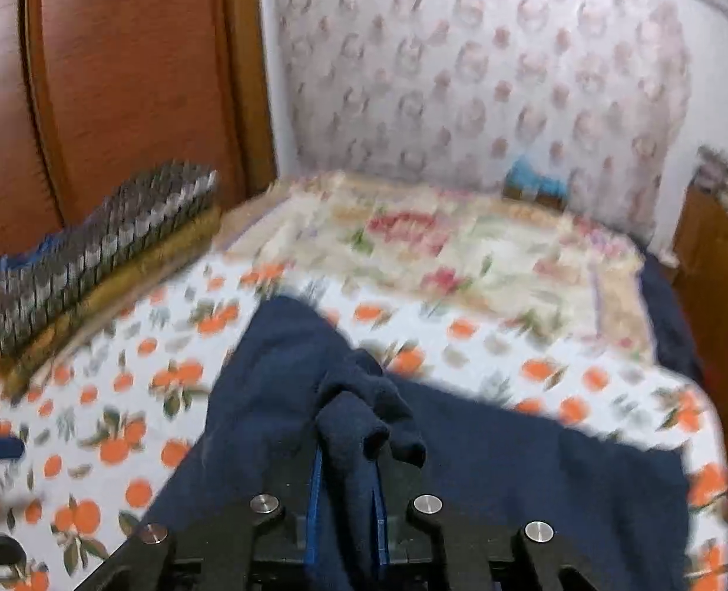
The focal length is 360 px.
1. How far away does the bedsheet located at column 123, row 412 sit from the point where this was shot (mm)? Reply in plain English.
The bedsheet located at column 123, row 412 lies at roughly 220 millimetres from the camera.
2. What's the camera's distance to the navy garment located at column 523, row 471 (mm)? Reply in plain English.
Seen from the camera, the navy garment located at column 523, row 471 lies at a depth of 161 millimetres.
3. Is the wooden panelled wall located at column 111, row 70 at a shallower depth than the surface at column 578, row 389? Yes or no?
no
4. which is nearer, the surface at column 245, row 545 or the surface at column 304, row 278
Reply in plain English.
For the surface at column 245, row 545 versus the surface at column 304, row 278, closer to the camera is the surface at column 245, row 545.
